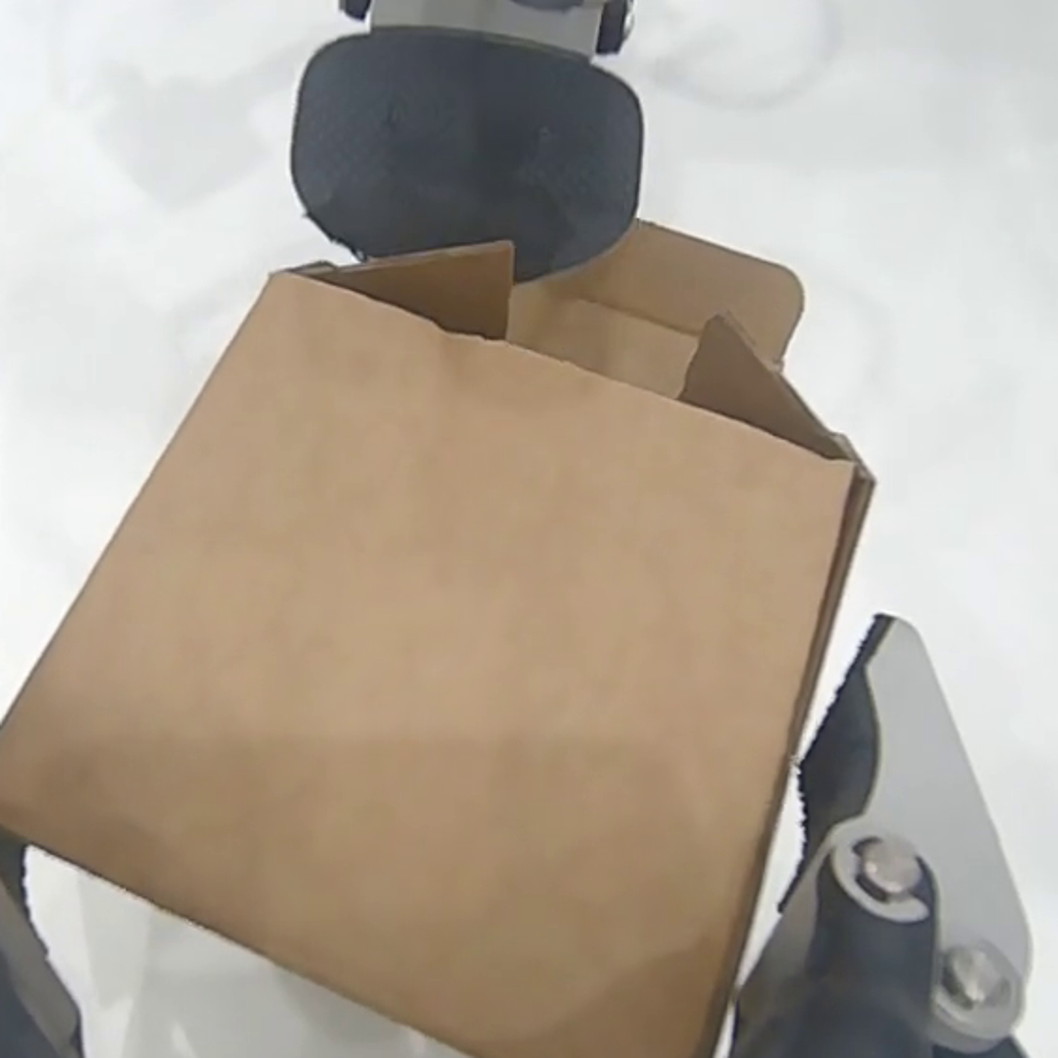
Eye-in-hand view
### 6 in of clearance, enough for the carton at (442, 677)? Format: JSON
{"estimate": true}

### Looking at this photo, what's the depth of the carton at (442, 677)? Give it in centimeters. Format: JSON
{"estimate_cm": 9.7}

